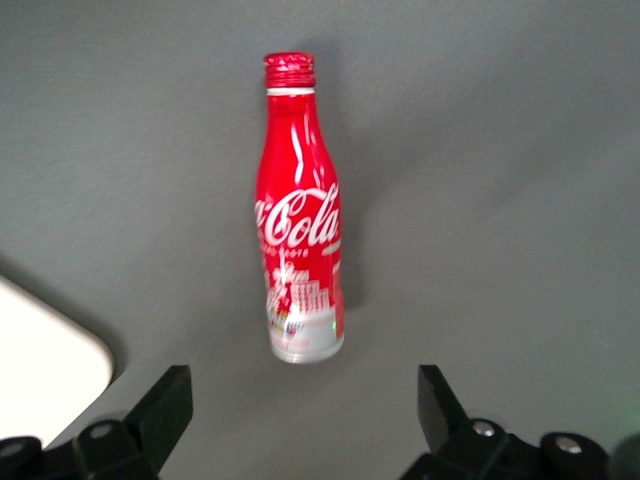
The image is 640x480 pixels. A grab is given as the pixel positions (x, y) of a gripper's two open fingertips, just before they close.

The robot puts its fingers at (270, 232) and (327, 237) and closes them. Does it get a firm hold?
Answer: No

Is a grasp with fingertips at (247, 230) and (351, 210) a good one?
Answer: Yes

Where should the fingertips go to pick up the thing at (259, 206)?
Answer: [[241, 221], [356, 212]]

